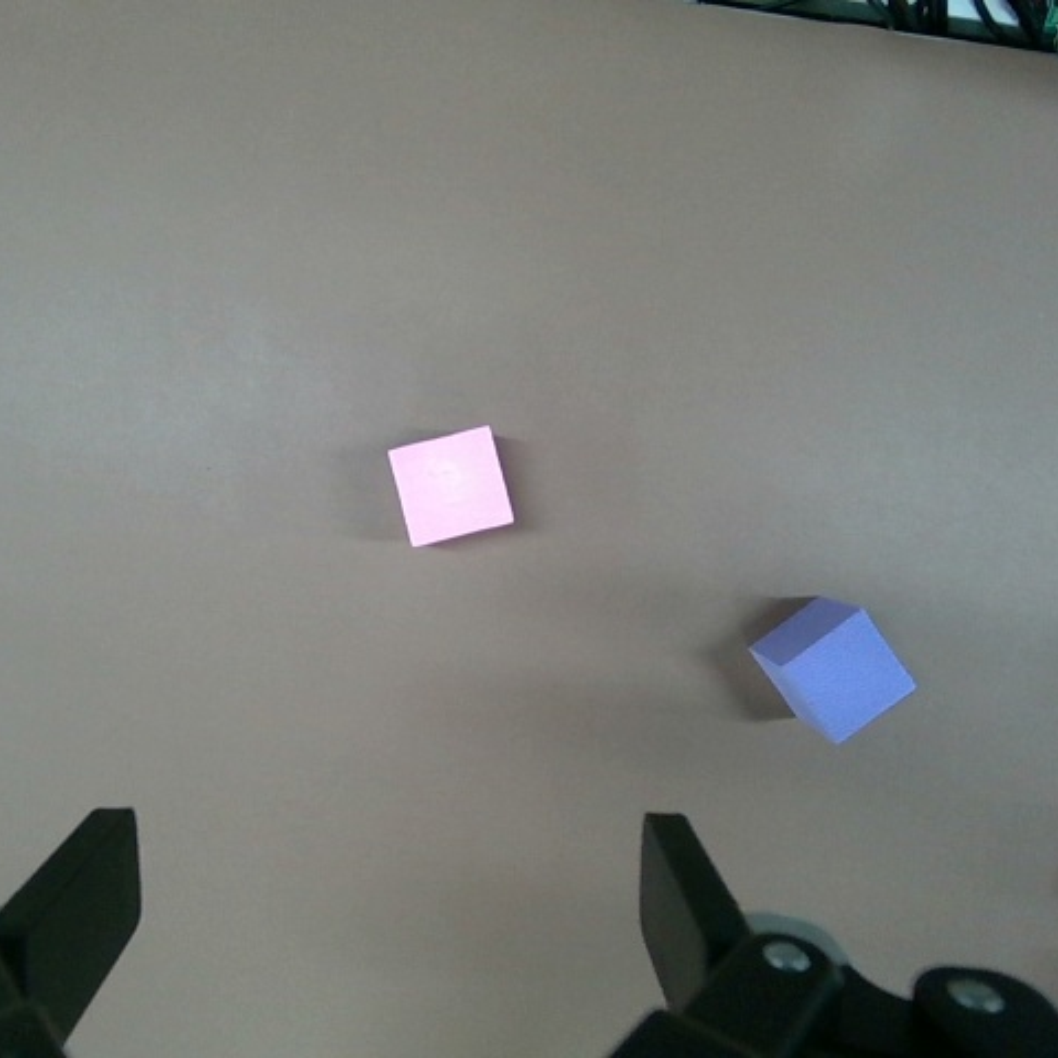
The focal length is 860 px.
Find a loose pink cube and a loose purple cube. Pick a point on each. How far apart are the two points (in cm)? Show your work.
Loose pink cube: at (452, 488), depth ≈ 51.3 cm
Loose purple cube: at (832, 668), depth ≈ 51.7 cm
Offset across the image ≈ 25.5 cm
Depth offset = 51.7 − 51.3 = 0.4 cm
Total distance = √(offset across the image² + depth offset²) = √(25.5² + 0.4²) = 25.5 cm
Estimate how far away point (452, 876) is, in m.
0.589
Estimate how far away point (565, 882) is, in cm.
58.8
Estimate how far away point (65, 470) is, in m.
0.573
